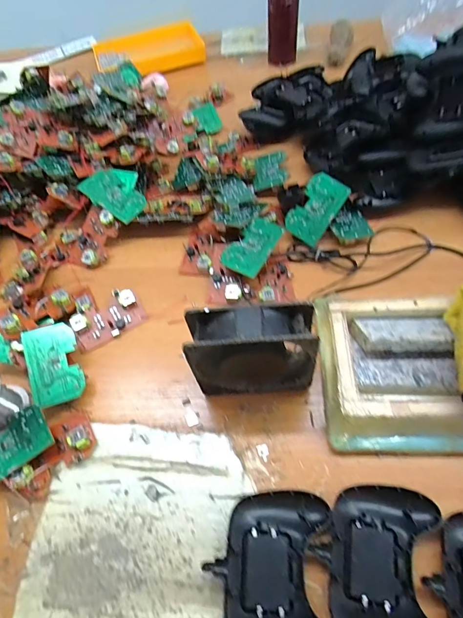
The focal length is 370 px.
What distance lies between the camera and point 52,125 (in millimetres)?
590

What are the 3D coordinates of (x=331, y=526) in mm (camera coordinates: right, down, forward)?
(88, 191, 324)

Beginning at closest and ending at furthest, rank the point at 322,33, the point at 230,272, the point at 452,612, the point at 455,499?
the point at 452,612 → the point at 455,499 → the point at 230,272 → the point at 322,33

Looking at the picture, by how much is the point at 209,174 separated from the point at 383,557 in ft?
1.684

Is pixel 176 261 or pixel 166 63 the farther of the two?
pixel 166 63

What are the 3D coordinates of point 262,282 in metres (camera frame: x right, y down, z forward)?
(0.042, -0.036, 0.495)

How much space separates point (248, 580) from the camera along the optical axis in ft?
1.017

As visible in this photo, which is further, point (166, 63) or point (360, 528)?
point (166, 63)

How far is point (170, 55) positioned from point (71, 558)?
95.1cm

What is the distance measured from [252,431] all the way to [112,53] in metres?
0.938

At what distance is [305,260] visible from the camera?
0.513m

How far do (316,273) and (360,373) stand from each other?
159 millimetres

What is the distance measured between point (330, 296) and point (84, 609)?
0.382 meters

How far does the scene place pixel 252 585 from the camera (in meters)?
0.308

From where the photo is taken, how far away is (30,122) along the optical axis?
59.5 centimetres

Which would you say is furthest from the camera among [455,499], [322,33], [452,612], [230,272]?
[322,33]

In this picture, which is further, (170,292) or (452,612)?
(170,292)

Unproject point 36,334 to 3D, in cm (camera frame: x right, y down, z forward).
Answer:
(-22.8, 2.9, 43.1)

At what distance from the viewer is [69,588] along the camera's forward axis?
0.327 metres

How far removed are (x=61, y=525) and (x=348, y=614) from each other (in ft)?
0.874

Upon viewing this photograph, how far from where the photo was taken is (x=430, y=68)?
0.527 meters

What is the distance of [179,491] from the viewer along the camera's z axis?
364mm

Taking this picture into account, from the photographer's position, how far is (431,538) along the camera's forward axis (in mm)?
317
